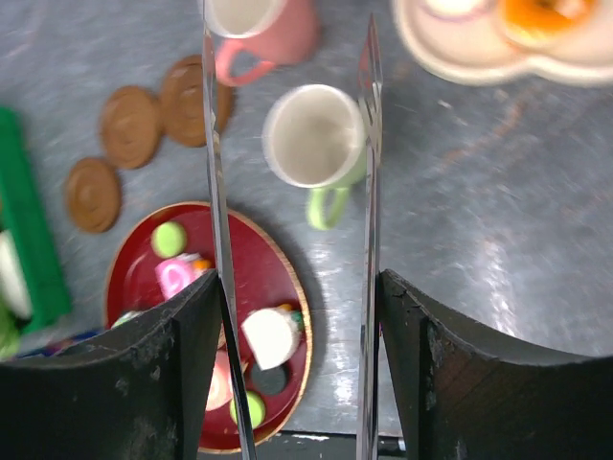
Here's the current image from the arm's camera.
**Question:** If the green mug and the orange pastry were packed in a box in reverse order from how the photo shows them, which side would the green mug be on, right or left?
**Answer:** right

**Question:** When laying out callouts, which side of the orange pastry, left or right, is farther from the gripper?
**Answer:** right

